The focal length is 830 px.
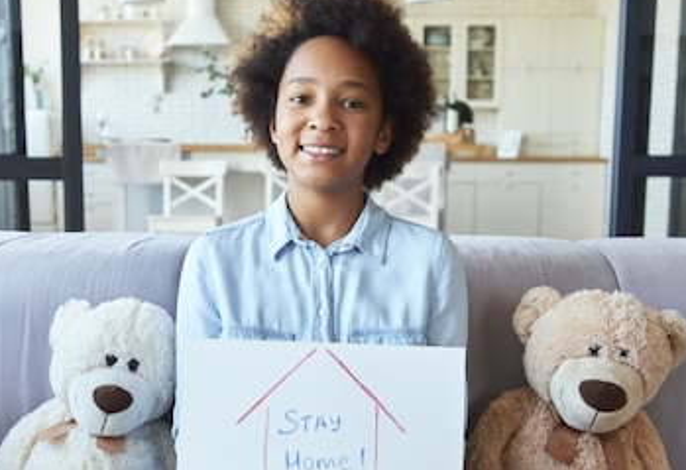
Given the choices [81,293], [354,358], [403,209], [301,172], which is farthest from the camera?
[403,209]

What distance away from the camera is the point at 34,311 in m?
1.45

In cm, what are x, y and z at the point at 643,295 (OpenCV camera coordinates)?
(53, 11, 148)

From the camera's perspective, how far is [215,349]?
991mm

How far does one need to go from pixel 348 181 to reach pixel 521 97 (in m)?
6.86

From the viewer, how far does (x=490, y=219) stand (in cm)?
651

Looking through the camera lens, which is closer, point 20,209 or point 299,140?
point 299,140

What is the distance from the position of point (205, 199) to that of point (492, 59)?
4059 millimetres

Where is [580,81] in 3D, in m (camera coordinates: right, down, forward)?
(2.17, -1.39, 7.72)

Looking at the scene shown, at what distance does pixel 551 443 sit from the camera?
1.30m

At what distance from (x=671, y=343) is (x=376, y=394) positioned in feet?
1.92

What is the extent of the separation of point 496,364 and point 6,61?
1971mm

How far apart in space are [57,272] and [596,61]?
7.04 metres

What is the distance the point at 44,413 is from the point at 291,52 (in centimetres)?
72

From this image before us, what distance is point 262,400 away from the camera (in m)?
0.99

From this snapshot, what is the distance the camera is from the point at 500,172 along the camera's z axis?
6470 mm

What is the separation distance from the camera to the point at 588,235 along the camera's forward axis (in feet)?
21.1

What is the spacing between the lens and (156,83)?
26.1 feet

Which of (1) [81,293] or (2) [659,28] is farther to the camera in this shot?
(2) [659,28]

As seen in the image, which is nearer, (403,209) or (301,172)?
(301,172)

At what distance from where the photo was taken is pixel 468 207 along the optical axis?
6.52 m

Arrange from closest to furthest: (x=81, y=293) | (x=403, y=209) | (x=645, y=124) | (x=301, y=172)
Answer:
(x=301, y=172) → (x=81, y=293) → (x=645, y=124) → (x=403, y=209)

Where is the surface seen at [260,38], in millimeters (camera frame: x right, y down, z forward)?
(-131, -308, 1318)
